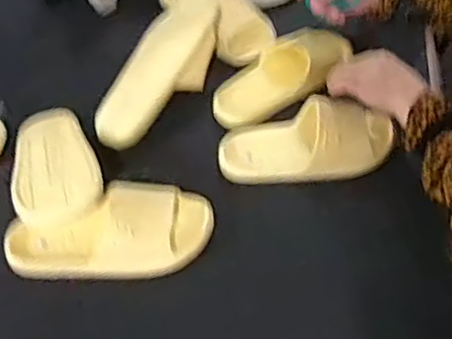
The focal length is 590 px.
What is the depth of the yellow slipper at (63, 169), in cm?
77.7
